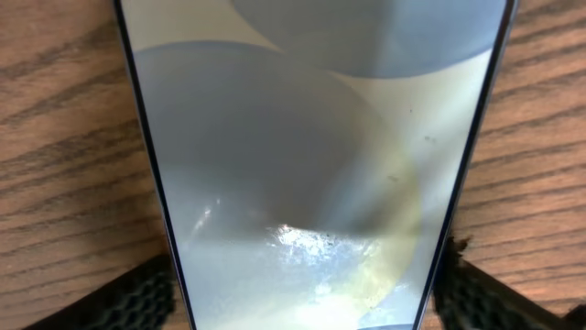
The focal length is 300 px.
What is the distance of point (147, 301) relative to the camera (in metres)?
0.081

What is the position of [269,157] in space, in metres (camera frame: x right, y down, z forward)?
(-0.006, -0.002, 0.070)

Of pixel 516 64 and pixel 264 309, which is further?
pixel 264 309

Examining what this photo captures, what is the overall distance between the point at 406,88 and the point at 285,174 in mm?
33

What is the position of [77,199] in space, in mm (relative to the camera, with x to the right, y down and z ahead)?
(-62, 10, 84)

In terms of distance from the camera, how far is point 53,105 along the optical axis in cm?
7.2

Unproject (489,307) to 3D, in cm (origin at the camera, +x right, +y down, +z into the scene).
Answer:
(4.5, 3.3, 6.8)

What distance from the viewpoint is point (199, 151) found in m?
0.069

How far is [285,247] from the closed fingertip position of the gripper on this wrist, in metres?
0.018

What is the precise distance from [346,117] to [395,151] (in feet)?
0.048

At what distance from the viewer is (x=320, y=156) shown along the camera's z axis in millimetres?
70

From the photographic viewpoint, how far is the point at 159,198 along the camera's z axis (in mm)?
75

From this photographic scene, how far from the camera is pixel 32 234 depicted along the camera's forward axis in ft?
0.298

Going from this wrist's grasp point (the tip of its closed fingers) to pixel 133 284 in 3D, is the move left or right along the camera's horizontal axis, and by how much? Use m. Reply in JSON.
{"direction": "left", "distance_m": 0.039}

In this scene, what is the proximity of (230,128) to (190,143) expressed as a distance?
10 millimetres

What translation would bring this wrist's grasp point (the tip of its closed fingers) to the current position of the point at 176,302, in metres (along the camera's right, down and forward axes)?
(-0.040, 0.014, 0.008)

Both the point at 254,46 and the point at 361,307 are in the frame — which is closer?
the point at 254,46

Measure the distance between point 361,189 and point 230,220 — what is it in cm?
3.5

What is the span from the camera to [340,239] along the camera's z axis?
81mm

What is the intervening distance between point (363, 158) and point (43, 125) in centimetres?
8.0

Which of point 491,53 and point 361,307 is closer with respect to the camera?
point 491,53

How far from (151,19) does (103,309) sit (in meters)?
0.061

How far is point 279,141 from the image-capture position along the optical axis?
68 mm

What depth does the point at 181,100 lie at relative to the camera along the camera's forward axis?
0.064 m
